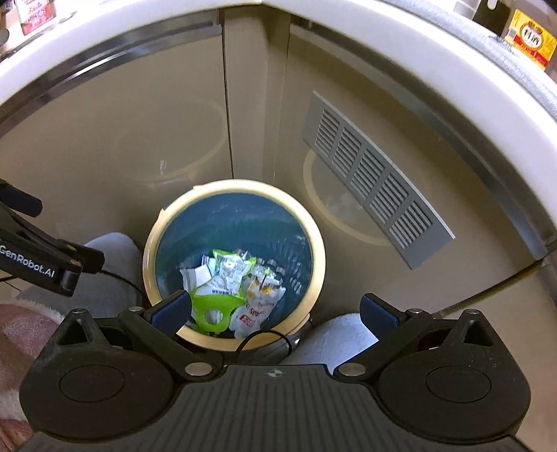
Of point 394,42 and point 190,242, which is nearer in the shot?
point 394,42

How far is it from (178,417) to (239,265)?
50.4 centimetres

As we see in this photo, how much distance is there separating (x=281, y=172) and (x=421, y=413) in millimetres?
447

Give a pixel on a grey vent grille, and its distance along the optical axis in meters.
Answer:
(376,184), 0.263 meters

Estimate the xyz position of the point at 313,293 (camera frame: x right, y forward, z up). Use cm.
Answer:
(5.1, 35.2, -8.5)

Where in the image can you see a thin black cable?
(266,331)

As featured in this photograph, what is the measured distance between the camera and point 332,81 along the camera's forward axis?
0.24m

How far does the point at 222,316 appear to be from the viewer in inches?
18.87

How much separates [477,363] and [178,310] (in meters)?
0.12

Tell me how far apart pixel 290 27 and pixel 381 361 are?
0.33 meters

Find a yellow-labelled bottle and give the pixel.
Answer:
[529,38]

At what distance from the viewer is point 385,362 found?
2.38 inches

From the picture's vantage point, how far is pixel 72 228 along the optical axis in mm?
350

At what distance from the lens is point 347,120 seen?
0.25 metres

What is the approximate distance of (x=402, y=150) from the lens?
21.0 centimetres

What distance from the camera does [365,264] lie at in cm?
34.6

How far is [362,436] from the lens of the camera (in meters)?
0.04

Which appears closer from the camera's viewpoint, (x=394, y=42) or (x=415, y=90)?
(x=394, y=42)

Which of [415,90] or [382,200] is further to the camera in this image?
[382,200]

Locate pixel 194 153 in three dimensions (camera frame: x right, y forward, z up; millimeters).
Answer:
(-135, 397, 129)
